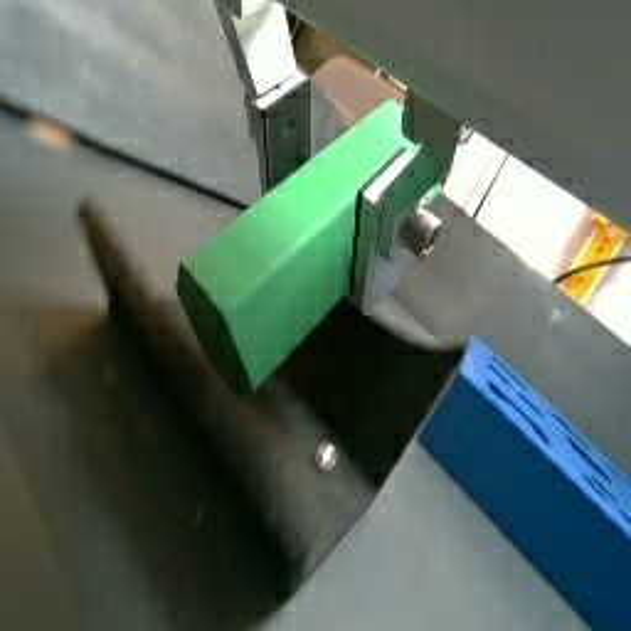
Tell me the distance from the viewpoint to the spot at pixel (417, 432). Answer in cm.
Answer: About 28.3 cm from the camera.
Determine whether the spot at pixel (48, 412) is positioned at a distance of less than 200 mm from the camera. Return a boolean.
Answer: True
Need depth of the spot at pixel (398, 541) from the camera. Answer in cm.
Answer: 18.1 cm from the camera.
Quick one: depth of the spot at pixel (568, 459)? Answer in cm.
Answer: Maybe 27.5 cm.
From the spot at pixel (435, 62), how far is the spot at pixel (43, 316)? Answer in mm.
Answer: It comes to 148 mm.
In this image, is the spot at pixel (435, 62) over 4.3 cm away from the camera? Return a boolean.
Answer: True
